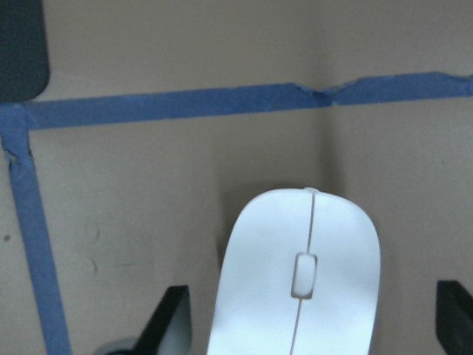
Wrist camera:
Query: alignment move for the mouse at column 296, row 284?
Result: left: 0.6 cm and up: 1.3 cm
